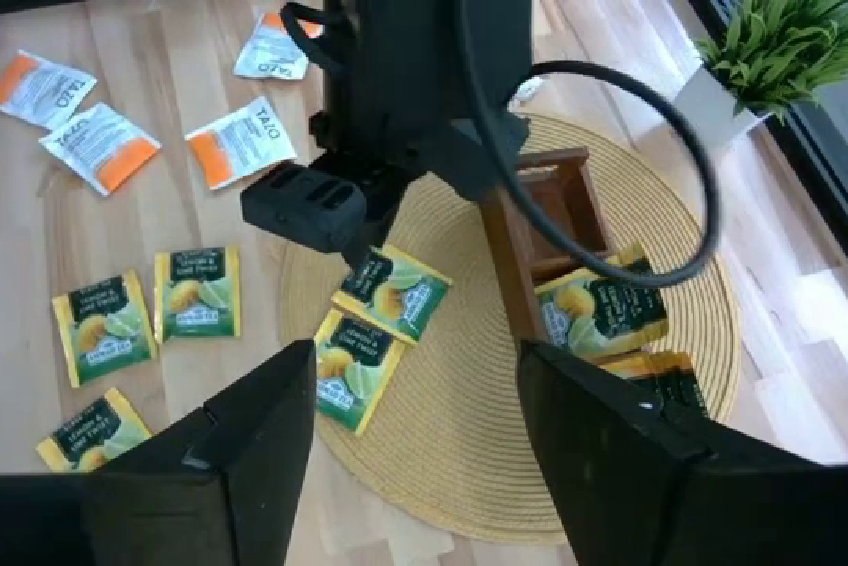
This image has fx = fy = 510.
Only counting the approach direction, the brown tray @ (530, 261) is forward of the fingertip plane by 11.2 in.
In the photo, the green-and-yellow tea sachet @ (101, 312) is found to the left of the gripper.
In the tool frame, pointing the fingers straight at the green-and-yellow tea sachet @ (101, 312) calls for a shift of 8.9 in to the left and 4.2 in down.
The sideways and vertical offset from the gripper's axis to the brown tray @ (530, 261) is 4.2 in to the right and 2.9 in down.
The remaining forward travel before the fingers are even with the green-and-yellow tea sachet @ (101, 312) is 10.4 in.
